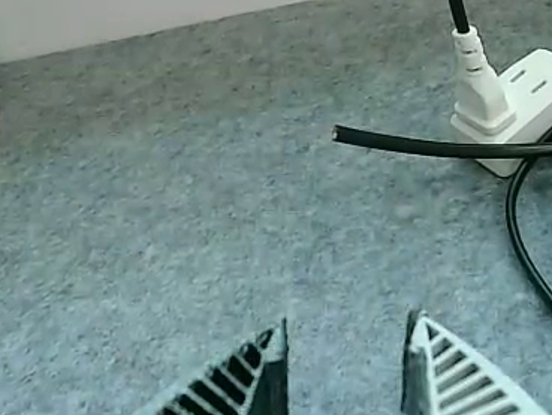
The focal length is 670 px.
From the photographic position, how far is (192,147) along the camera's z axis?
0.355 meters

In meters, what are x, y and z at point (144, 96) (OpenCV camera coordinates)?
(-0.079, -0.066, 0.417)

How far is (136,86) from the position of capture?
43.2 cm

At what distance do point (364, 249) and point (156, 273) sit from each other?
0.091m

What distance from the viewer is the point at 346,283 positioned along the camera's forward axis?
244 mm

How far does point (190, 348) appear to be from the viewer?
24.8cm

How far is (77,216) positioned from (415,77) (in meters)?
0.180

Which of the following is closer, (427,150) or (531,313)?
(531,313)

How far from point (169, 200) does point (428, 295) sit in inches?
5.78

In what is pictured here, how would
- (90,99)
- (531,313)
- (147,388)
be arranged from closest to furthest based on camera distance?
(531,313) → (147,388) → (90,99)

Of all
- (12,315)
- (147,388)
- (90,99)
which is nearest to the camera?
(147,388)

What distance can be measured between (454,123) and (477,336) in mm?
100

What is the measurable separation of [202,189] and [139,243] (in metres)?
0.039

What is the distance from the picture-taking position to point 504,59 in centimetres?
30.5

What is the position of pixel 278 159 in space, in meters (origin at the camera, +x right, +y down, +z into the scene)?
(0.001, -0.022, 0.318)

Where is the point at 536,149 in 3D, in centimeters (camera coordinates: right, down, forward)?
(9.4, -2.1, 24.0)

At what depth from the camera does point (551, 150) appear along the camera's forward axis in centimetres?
23.8

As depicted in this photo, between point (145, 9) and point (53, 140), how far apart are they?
119mm

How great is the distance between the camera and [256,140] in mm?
337

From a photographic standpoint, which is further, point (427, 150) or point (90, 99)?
point (90, 99)

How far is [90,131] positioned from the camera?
407 mm

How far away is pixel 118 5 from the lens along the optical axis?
1.558 ft
